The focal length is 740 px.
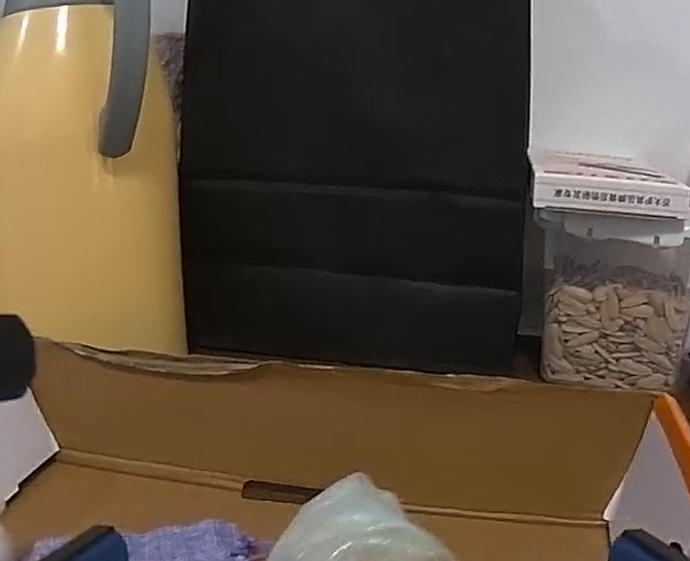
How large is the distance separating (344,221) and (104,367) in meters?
0.221

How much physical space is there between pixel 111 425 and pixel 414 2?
1.084 feet

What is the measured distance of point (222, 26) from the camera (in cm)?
52.5

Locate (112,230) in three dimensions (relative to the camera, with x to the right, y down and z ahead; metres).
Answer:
(-0.139, -0.032, 0.430)

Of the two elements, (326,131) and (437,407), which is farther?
(326,131)

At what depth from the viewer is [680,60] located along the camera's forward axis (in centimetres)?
53.5

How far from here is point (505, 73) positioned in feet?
1.522

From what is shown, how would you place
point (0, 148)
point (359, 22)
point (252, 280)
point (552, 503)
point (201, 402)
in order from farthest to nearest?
point (252, 280)
point (359, 22)
point (0, 148)
point (201, 402)
point (552, 503)

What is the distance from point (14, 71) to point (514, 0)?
1.030 feet

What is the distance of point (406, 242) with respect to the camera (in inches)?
20.18

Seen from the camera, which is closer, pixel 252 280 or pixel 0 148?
pixel 0 148

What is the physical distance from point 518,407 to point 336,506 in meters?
0.111

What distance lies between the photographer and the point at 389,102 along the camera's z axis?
499 mm

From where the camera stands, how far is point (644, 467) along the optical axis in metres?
0.290

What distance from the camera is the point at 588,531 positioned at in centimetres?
31.5

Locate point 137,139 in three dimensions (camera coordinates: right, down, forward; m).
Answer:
(-0.123, -0.085, 0.425)

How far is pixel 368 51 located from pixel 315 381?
0.262 meters

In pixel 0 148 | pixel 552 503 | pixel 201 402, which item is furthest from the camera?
pixel 0 148

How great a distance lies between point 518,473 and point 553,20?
1.275 ft

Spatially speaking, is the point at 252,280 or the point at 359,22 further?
the point at 252,280

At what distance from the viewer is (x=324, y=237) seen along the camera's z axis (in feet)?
1.737

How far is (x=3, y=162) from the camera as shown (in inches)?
16.30

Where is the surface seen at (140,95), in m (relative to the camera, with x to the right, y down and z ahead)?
(-0.113, -0.104, 0.393)
